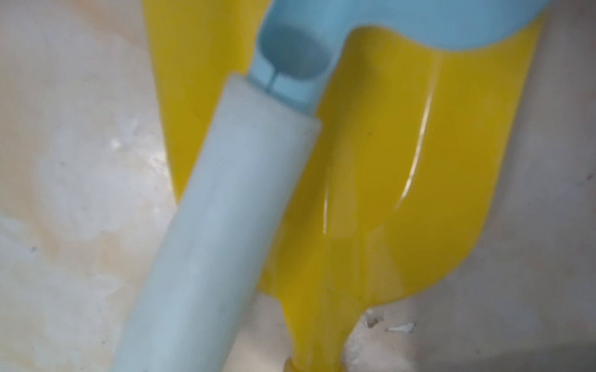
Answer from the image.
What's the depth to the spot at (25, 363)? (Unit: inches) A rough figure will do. 5 inches.
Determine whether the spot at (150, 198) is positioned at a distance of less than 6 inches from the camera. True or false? True.
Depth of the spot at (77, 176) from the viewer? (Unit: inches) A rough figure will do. 4 inches.
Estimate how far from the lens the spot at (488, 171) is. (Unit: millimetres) 75 millimetres.
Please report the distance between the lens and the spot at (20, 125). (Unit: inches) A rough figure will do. 4 inches.
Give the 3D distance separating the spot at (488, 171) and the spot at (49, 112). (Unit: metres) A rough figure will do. 0.11 metres.
